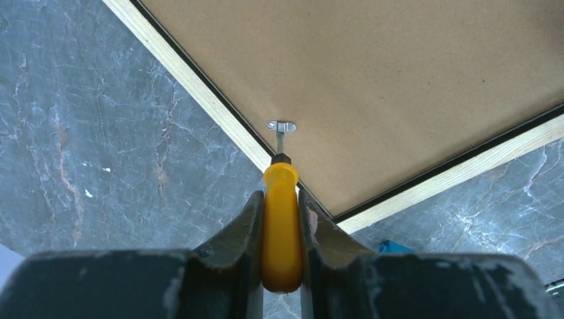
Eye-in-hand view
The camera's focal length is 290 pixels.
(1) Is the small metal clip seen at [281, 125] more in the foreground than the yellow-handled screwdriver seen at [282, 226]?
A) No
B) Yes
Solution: A
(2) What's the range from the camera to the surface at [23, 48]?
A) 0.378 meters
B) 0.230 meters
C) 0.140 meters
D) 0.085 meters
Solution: B
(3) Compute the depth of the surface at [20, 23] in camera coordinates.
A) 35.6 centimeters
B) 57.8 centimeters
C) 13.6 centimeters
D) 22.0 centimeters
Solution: D
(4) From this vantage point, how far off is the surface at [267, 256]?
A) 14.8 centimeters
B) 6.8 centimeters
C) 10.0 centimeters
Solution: C
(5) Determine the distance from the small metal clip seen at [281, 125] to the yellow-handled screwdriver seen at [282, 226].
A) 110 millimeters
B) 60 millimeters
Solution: A
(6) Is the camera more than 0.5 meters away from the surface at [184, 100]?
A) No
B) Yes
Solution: A
